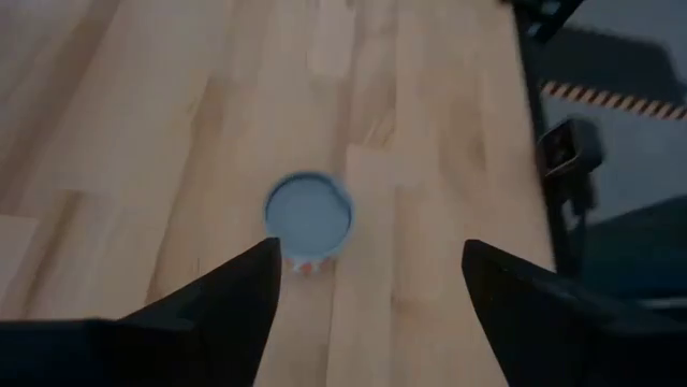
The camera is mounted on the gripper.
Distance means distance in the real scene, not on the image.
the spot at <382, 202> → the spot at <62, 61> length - 0.333 meters
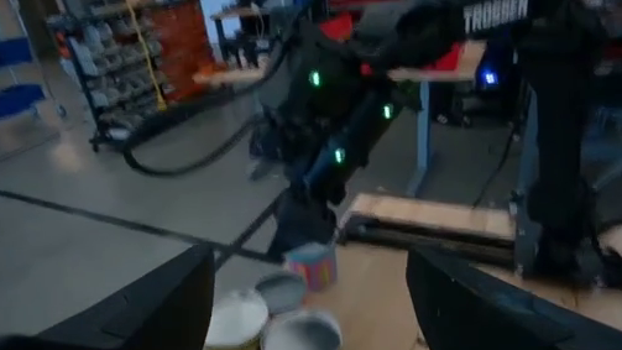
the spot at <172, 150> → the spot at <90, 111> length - 0.904 meters
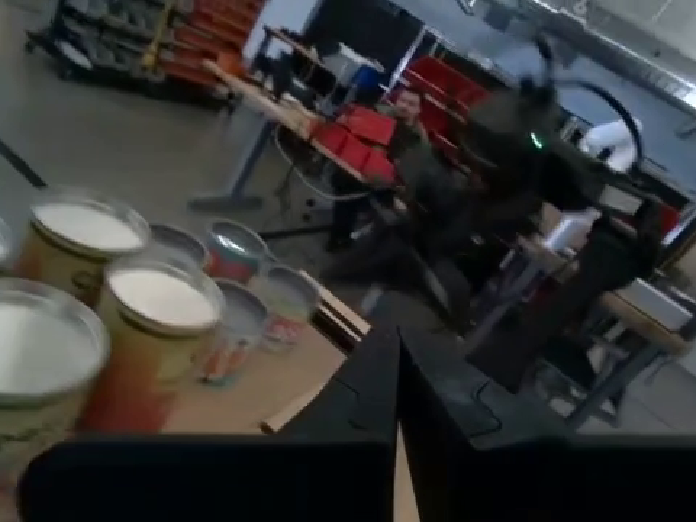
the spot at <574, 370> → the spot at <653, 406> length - 2.074 meters
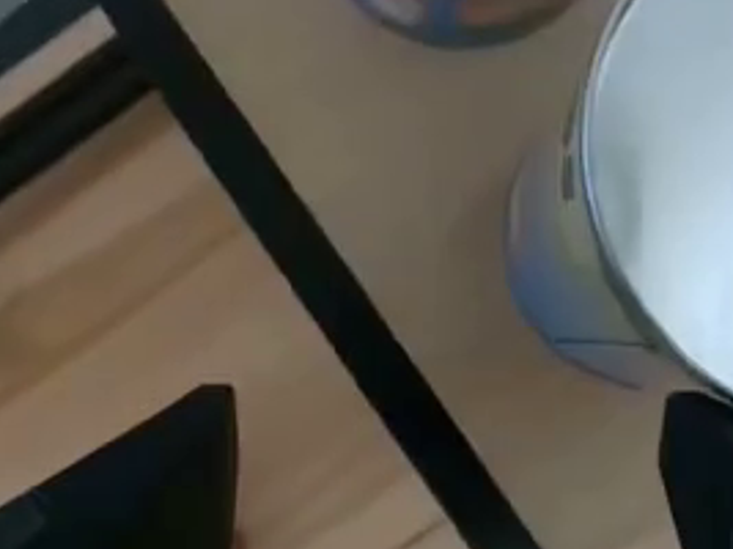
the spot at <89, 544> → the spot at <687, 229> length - 0.070 meters
